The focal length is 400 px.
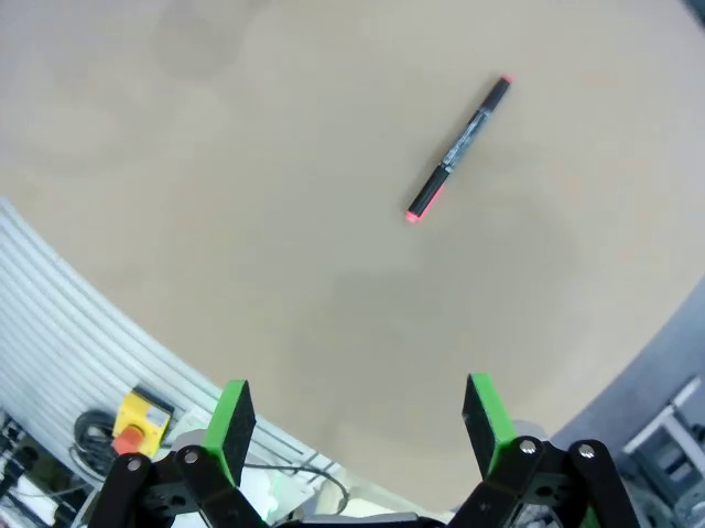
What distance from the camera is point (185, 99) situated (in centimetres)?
28.1

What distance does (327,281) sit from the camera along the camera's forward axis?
0.326m

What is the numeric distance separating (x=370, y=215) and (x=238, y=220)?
106 mm

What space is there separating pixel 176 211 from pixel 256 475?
0.441 metres

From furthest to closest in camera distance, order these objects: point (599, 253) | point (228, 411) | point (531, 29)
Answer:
point (599, 253), point (531, 29), point (228, 411)

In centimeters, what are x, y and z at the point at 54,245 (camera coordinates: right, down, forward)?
(-30.7, -2.7, 32.9)

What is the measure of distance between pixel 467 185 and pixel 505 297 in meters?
0.101

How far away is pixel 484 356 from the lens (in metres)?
0.342

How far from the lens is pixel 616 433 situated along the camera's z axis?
4.928ft

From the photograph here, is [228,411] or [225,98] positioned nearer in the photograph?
[228,411]

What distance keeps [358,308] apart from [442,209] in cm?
10.6

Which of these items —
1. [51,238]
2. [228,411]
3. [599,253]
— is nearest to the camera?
[228,411]

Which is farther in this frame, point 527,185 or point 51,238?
point 51,238

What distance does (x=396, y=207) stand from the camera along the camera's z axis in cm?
30.3

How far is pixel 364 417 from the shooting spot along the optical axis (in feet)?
1.218

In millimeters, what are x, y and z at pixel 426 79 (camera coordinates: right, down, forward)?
(54, -142, 269)

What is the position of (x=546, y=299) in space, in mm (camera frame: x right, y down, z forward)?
(168, 24, 321)

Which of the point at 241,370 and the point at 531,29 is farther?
the point at 241,370

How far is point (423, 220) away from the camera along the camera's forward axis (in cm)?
30.5

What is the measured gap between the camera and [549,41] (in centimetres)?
25.0

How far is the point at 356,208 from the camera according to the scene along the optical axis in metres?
0.305

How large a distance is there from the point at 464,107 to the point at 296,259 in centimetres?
17.7

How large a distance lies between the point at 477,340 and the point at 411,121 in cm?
19.2
